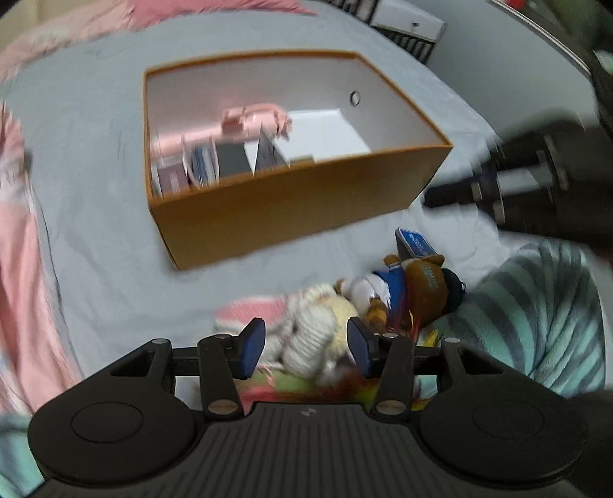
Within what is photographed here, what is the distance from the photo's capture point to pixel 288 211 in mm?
251

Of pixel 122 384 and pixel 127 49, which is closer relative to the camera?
pixel 122 384

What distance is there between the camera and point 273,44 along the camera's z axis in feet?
1.817

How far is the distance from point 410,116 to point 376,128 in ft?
0.221

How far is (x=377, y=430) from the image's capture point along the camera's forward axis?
54 millimetres

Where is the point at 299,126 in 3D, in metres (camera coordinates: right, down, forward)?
(-0.010, -0.192, 0.389)

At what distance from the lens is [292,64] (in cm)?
29.9

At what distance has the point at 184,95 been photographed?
0.272 m

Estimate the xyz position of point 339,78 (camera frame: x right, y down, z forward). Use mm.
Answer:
(48, -255, 349)

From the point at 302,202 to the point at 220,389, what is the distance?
19.9cm

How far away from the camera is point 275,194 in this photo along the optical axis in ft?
0.718

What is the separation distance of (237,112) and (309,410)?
0.357m

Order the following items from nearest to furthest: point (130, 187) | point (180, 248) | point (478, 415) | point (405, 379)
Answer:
1. point (478, 415)
2. point (405, 379)
3. point (180, 248)
4. point (130, 187)

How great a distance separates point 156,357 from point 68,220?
294 mm

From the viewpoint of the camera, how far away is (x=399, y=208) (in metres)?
0.359

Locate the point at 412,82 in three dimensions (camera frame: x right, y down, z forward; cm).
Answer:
(28.9, -47.4, 62.9)

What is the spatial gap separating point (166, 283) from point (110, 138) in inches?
9.89

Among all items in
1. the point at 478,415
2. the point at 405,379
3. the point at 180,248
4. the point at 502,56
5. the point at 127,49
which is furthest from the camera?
the point at 502,56

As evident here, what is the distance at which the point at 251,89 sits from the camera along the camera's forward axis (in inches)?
12.15

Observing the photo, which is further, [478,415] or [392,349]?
[392,349]

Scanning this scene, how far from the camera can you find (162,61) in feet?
1.414

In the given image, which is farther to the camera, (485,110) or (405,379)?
(485,110)

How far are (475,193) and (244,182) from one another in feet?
0.566
